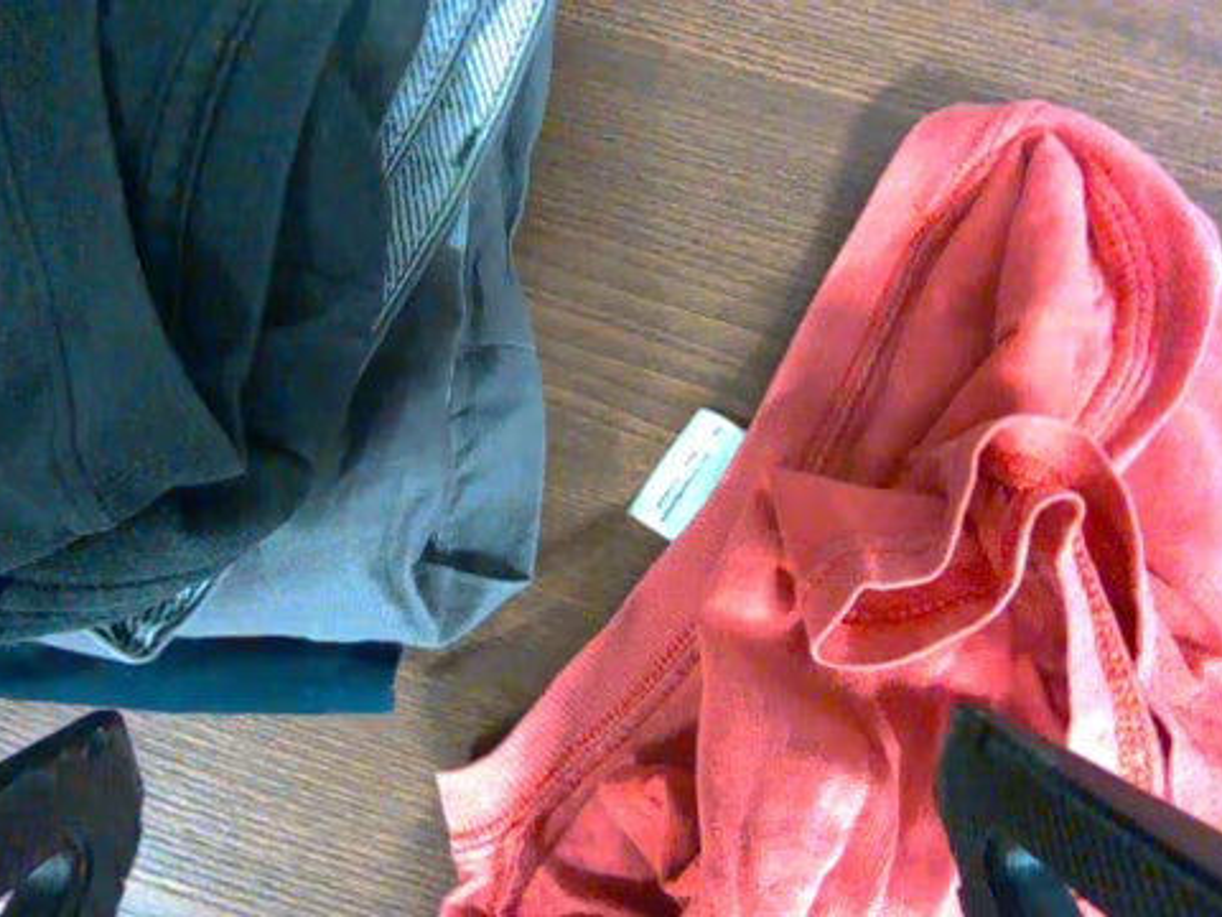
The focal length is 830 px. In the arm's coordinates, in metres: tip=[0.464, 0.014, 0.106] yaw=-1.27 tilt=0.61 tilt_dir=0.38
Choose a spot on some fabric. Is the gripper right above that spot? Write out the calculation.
Fabric: pixel (1027, 526)
Spot straight below the gripper: (563, 667)
Error right in the picture ≈ 0.086 m
Error up in the picture ≈ 0.030 m
Picture right, in the arm's axes = (cos(yaw), sin(yaw)) = (cos(-1.27), sin(-1.27)) = (0.296, -0.955)
Picture up, in the arm's axes = (-sin(yaw), cos(yaw)) = (0.955, 0.296)
Move = error right × picture right + error up × picture up = 0.086 × (0.296, -0.955) + 0.030 × (0.955, 0.296) = (0.054, -0.073) m
Target = tip + move = (0.464, 0.014) + (0.054, -0.073) = (0.518, -0.059) m
Length of the move = √(0.054² + (-0.073)²) = 0.091 m
Lined up (within 0.02 m)? 0.091 ≥ 0.02, so no
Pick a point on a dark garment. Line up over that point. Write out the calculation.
Dark garment: pixel (217, 676)
Spot straight below the gripper: (563, 667)
Error right in the picture ≈ -0.077 m
Error up in the picture ≈ -0.002 m
Picture right, in the arm's axes = (cos(yaw), sin(yaw)) = (cos(-1.27), sin(-1.27)) = (0.296, -0.955)
Picture up, in the arm's axes = (-sin(yaw), cos(yaw)) = (0.955, 0.296)
Move = error right × picture right + error up × picture up = -0.077 × (0.296, -0.955) + (-0.002) × (0.955, 0.296) = (-0.025, 0.073) m
Target = tip + move = (0.464, 0.014) + (-0.025, 0.073) = (0.439, 0.087) m
Length of the move = √((-0.025)² + 0.073²) = 0.077 m
Lined up before the move (within 0.02 m)? 0.077 ≥ 0.02, so no
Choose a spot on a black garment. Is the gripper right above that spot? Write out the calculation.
Black garment: pixel (59, 207)
Spot straight below the gripper: (563, 667)
Error right in the picture ≈ -0.088 m
Error up in the picture ≈ 0.085 m
Picture right, in the arm's axes = (cos(yaw), sin(yaw)) = (cos(-1.27), sin(-1.27)) = (0.296, -0.955)
Picture up, in the arm's axes = (-sin(yaw), cos(yaw)) = (0.955, 0.296)
Move = error right × picture right + error up × picture up = -0.088 × (0.296, -0.955) + 0.085 × (0.955, 0.296) = (0.055, 0.109) m
Target = tip + move = (0.464, 0.014) + (0.055, 0.109) = (0.519, 0.123) m
Length of the move = √(0.055² + 0.109²) = 0.122 m
Lined up (within 0.02 m)? 0.122 ≥ 0.02, so no
